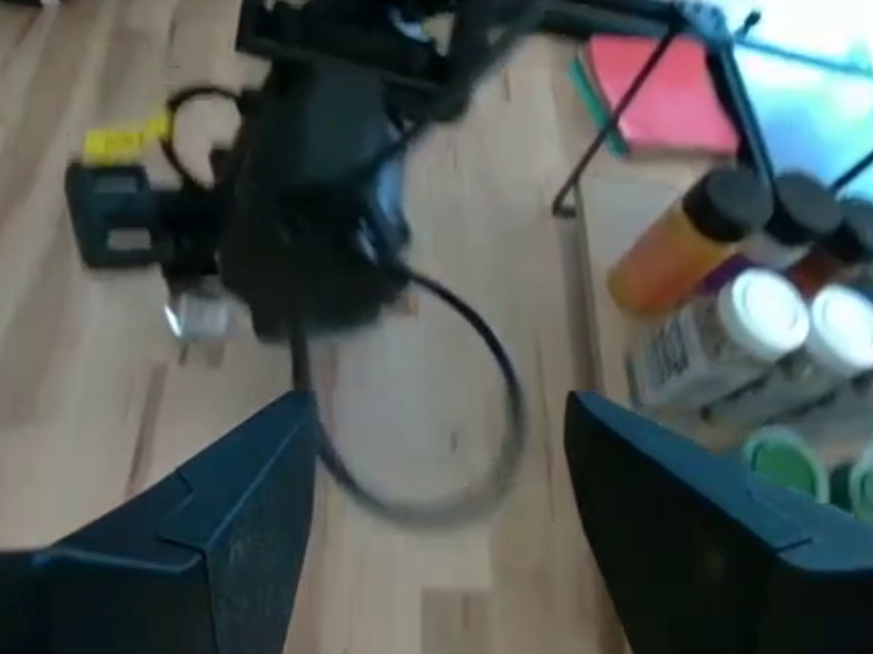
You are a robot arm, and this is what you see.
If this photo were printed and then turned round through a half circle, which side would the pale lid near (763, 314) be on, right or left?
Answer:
Left
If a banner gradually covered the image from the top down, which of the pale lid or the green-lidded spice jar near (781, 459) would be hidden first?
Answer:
The pale lid
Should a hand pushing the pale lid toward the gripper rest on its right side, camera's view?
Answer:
Yes
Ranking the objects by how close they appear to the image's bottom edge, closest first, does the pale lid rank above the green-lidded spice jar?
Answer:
No
